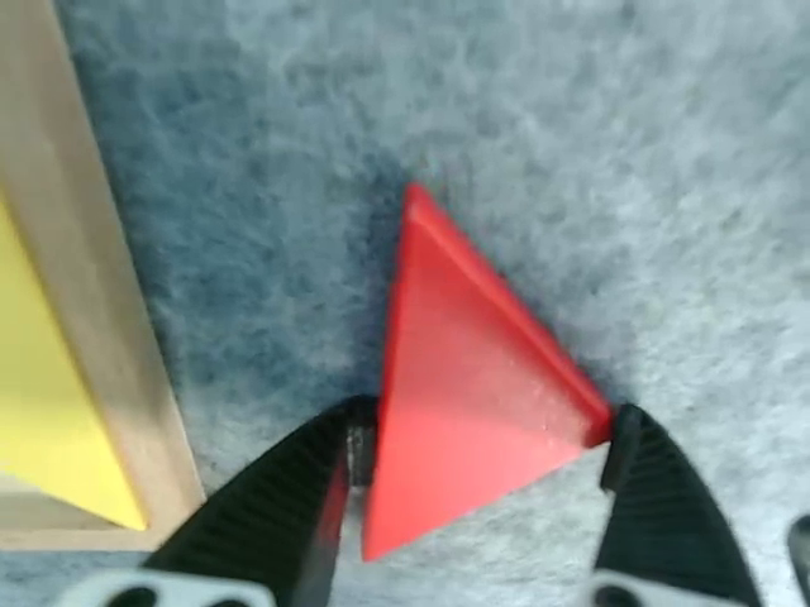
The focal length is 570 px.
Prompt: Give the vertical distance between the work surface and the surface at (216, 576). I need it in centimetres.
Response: 4.0

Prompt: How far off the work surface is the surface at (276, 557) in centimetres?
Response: 3.6

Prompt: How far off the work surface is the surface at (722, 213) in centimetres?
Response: 0.0

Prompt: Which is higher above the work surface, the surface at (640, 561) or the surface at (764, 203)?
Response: surface at (640, 561)

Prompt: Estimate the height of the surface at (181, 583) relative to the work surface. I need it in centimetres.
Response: 4.2

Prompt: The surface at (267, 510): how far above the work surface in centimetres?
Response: 2.8

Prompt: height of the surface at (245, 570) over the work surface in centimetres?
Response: 3.8

